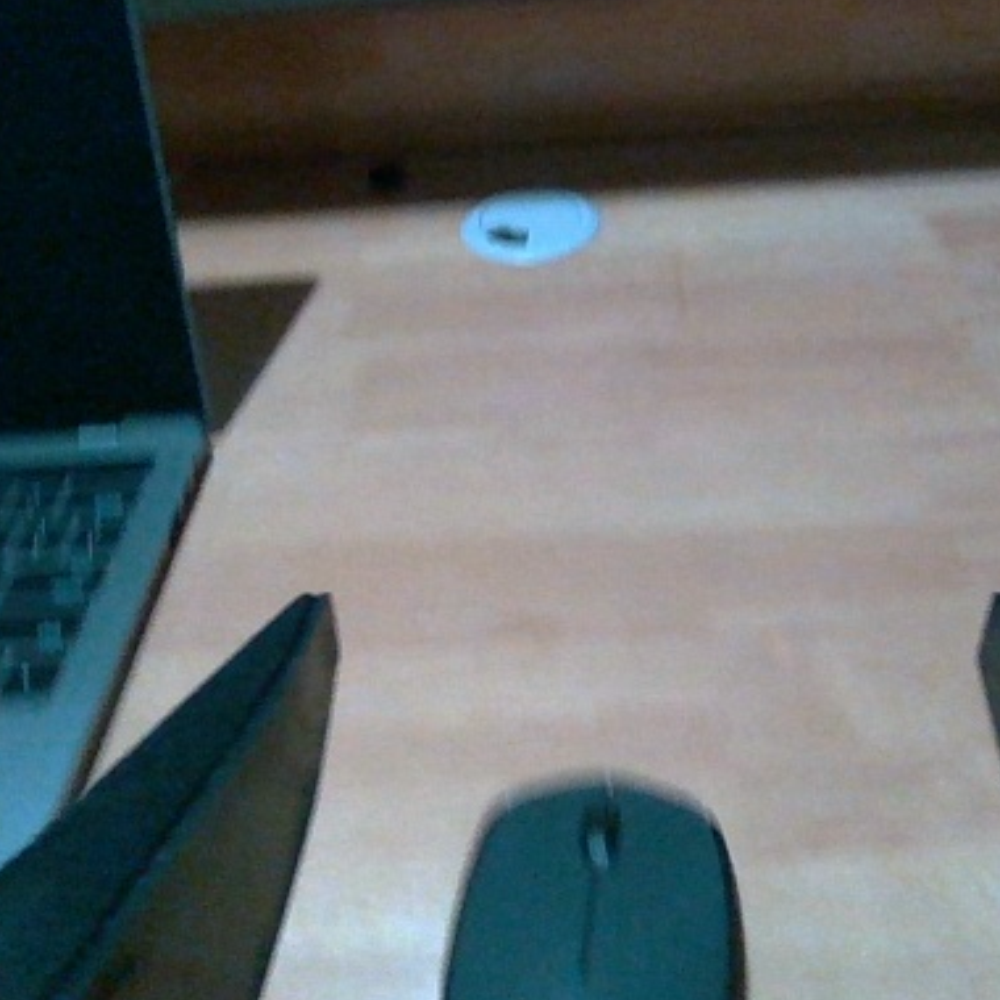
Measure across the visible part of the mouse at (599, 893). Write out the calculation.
True size ≈ 5.8 cm
Opposite edges: (464, 893), (735, 893)
Size in the image = 735 - 464 = 271 px
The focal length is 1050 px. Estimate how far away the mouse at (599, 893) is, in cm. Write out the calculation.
Distance = focal length × true size / size in the image = 1050 × 5.8 / 271 = 22.5 cm
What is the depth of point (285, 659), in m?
0.09
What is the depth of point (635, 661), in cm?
29.8
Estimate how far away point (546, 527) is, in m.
0.34
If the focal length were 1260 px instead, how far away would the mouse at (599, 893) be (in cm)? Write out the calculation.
Distance = focal length × true size / size in the image = 1260 × 5.8 / 271 = 27.0 cm
